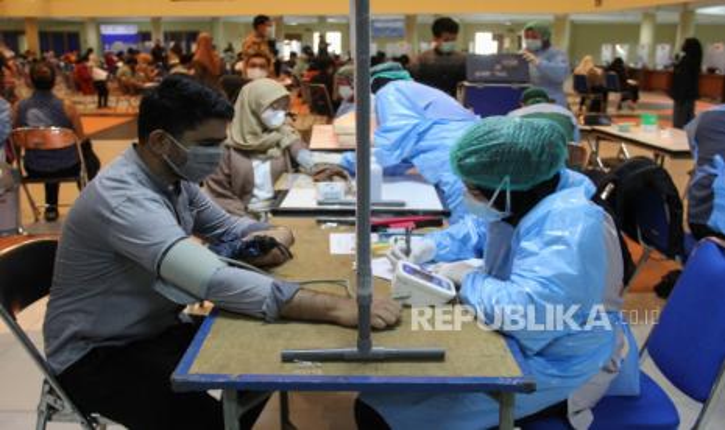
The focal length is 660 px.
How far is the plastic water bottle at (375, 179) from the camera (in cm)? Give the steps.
Edges: (375, 156), (375, 202)
Real span: about 17.0 cm
Apparent span = 202 - 156 = 46 px
Distance = focal length * real span / apparent span = 660 * 17.0 / 46 = 243.9 cm
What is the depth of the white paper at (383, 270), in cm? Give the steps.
Edges: (383, 256), (383, 279)
Real span: about 6.0 cm
Apparent span = 279 - 256 = 23 px
Distance = focal length * real span / apparent span = 660 * 6.0 / 23 = 172.2 cm
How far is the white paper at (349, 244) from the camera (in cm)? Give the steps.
Edges: (328, 241), (378, 241)
Real span: about 15.0 cm
Apparent span = 378 - 328 = 50 px
Distance = focal length * real span / apparent span = 660 * 15.0 / 50 = 198.0 cm
